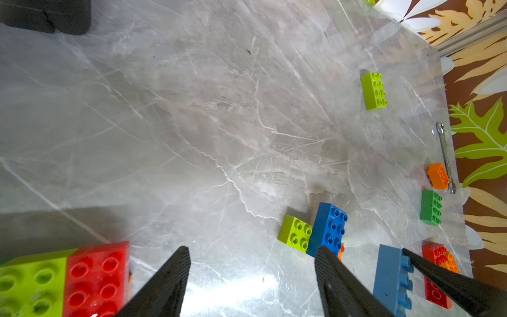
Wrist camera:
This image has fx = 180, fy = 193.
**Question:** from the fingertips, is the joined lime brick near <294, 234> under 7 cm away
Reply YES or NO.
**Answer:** NO.

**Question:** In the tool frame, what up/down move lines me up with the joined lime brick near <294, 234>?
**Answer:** Down: 9.0 cm.

